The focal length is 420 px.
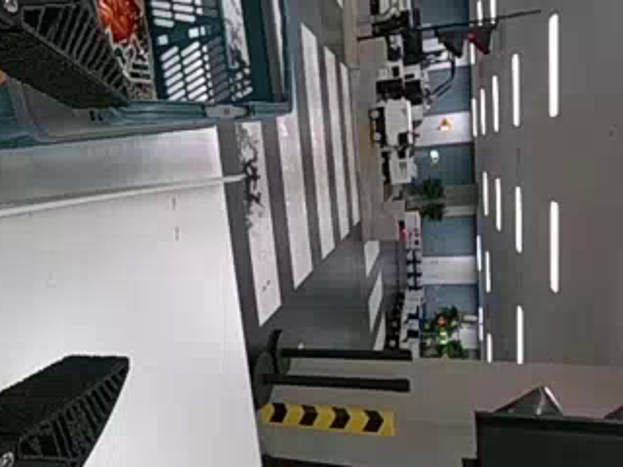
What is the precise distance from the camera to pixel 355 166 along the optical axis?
20.719 ft

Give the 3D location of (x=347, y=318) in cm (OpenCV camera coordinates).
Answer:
(44.2, 105.6, 530.3)

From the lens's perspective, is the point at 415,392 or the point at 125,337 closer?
the point at 125,337

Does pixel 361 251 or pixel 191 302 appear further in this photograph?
pixel 361 251

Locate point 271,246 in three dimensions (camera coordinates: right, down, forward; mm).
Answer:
(-276, 86, 2886)

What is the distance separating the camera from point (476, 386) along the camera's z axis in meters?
2.634

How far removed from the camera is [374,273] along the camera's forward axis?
7.837 metres

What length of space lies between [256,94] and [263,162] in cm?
241.7

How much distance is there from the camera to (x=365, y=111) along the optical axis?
7085mm

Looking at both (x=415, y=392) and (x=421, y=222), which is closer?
(x=415, y=392)

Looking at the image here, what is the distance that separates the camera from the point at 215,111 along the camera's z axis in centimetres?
29.3

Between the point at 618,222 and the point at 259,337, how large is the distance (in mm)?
3484

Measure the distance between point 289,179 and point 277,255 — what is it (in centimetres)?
67.2

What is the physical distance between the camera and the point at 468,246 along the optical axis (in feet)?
40.111

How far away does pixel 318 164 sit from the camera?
4.203 m

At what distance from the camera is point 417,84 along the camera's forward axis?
9.095 metres

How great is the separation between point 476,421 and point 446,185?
36.827 ft

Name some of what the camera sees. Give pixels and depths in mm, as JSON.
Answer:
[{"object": "basket", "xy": [170, 113], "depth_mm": 225}]
